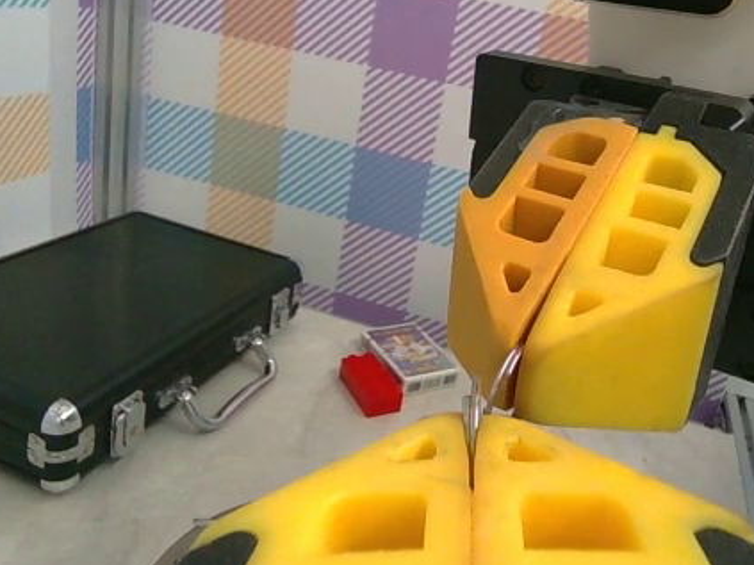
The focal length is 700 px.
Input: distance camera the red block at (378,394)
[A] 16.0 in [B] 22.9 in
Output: B
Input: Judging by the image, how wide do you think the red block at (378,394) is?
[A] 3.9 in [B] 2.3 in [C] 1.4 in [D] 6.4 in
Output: C
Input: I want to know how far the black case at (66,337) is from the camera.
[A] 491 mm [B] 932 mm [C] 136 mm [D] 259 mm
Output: A
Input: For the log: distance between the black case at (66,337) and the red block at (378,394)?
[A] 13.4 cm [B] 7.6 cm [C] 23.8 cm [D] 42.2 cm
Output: C
